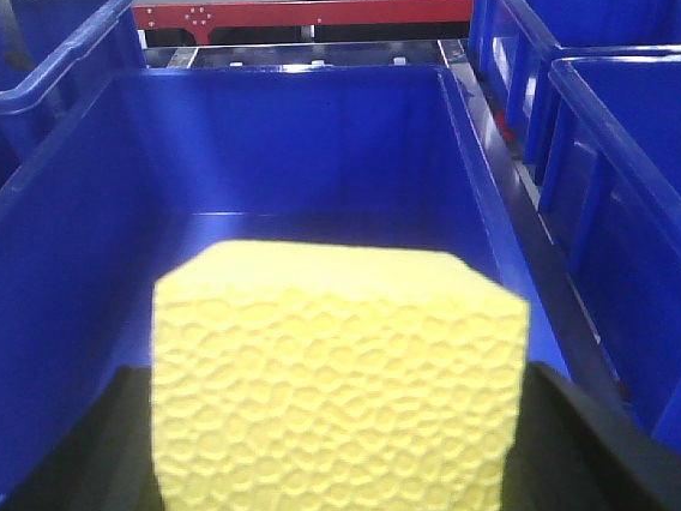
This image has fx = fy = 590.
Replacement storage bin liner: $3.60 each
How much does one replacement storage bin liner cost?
One replacement storage bin liner costs $3.60.
Please report the distance between the lens and the yellow foam block at (337, 395). (in centimetres)
8.5
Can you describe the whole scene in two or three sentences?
A yellow object with a bumpy, honeycomb-like texture is in the foreground, between dark, blurry shapes at its sides. Behind it is an empty-looking dark blue bin, with parts of other blue containers on either side. A red strip runs across the top of the view.
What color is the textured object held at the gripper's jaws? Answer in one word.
Yellow
For the log: distance between the open blue bin at (307, 155) and the yellow foam block at (337, 395)? (in centimetres)
57.0
What's the z-distance of pixel (410, 181) from the camera? (in centimetres)
65.0
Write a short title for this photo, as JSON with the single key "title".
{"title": "Textured Yellow Object Above a Blue Bin"}
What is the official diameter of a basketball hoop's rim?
18 inches (about 46 cm)
the open blue bin at (307, 155) or pixel (240, 448) nearer to camera
pixel (240, 448)
